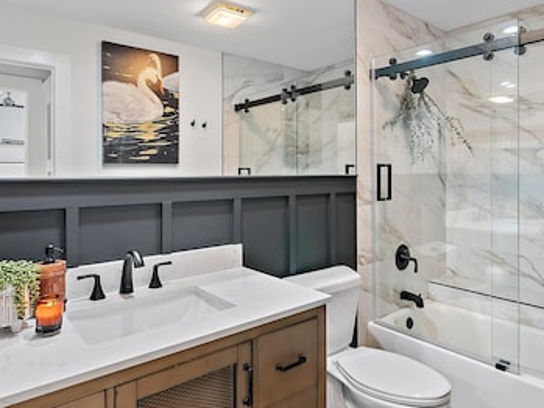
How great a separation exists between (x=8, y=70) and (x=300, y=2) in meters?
1.38

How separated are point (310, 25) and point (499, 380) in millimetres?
1933

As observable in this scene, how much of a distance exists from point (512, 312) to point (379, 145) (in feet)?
3.97

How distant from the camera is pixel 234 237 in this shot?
182cm

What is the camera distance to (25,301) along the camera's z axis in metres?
1.12

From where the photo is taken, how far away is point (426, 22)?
2.69m

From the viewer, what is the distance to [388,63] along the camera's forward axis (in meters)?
2.34

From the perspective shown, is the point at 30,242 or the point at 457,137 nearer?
the point at 30,242

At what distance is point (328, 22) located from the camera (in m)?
2.13

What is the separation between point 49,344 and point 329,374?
49.3 inches

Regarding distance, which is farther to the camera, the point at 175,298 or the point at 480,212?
the point at 480,212

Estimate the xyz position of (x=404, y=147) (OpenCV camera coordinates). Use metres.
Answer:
(0.81, -0.36, 2.49)

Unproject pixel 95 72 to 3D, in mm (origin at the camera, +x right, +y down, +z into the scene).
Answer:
(-617, -463, 1374)

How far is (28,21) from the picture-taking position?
4.07ft

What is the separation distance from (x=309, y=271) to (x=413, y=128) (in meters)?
1.12

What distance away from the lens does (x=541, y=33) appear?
6.82 feet

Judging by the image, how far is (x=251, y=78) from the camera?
1.85 metres

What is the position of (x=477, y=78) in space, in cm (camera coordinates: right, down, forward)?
(122, -75, 240)

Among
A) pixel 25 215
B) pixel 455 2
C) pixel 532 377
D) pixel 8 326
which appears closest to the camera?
pixel 8 326

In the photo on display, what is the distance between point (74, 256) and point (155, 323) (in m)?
0.36

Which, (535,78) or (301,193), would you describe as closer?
(301,193)

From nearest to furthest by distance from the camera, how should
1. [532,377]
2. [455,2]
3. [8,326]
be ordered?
[8,326] < [532,377] < [455,2]

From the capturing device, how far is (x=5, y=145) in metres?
1.22
